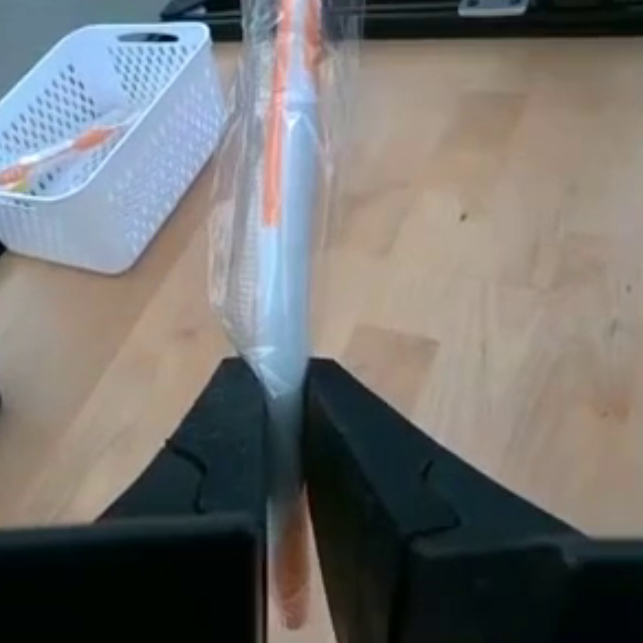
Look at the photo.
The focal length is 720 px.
right or left: to end up in the horizontal centre of the frame, which way does the white basket located at <86, 219> move? -> right
Does the white basket located at <86, 219> have a width smaller than 3.6 in? -> no
